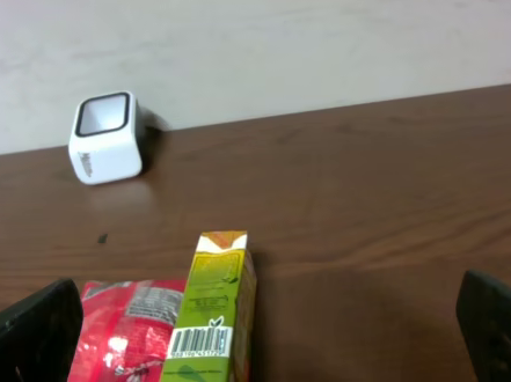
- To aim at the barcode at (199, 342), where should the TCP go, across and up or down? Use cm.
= 3.6 to the left and 10.7 down
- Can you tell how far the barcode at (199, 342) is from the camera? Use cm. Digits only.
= 21.5
